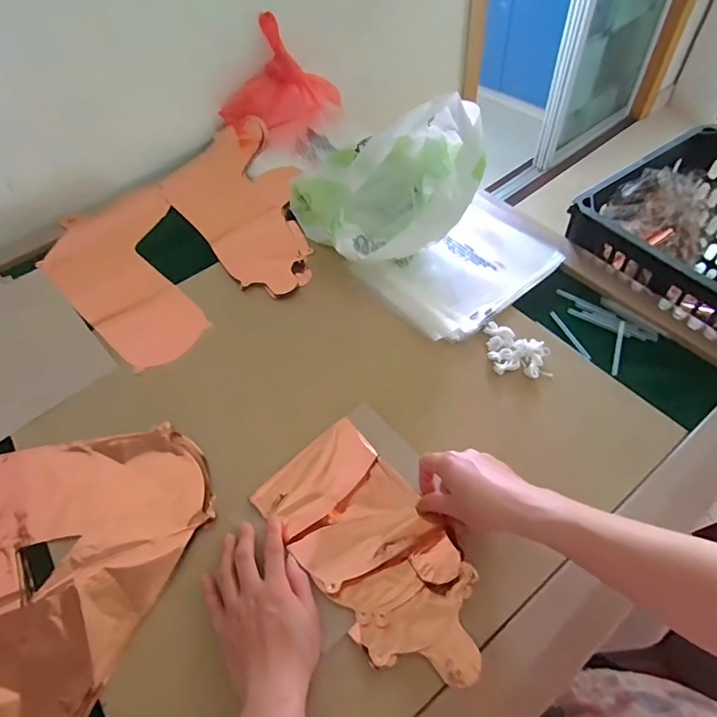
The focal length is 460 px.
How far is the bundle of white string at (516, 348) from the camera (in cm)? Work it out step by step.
Edges: (487, 351), (549, 351)
Actual size ≈ 7.6 cm
Size in the image = 549 − 487 = 62 px
Depth = focal length × actual size / size in the image = 460 × 7.6 / 62 = 56.4 cm
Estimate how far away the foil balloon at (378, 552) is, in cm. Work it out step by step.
Edges: (299, 452), (472, 684)
Actual size ≈ 27.9 cm
Size in the image = √((472 − 299)² + (684 − 452)²) = 289 px
Depth = focal length × actual size / size in the image = 460 × 27.9 / 289 = 44.4 cm
